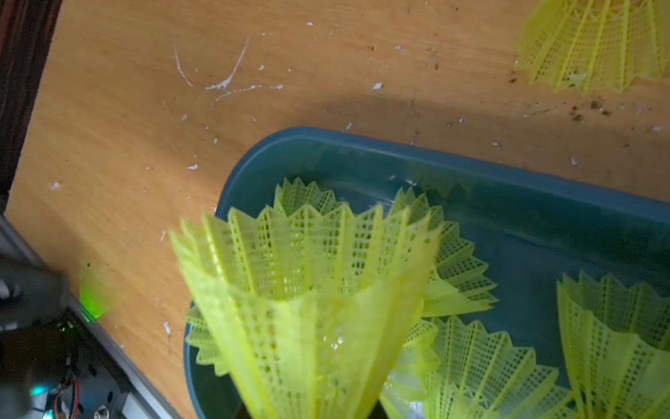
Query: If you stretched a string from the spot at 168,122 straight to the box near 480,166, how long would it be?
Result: roughly 0.271 m
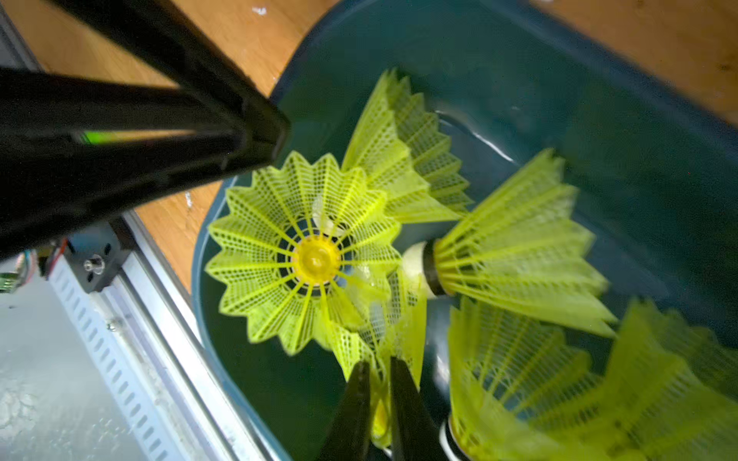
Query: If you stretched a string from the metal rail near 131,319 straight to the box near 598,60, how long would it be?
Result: roughly 0.327 m
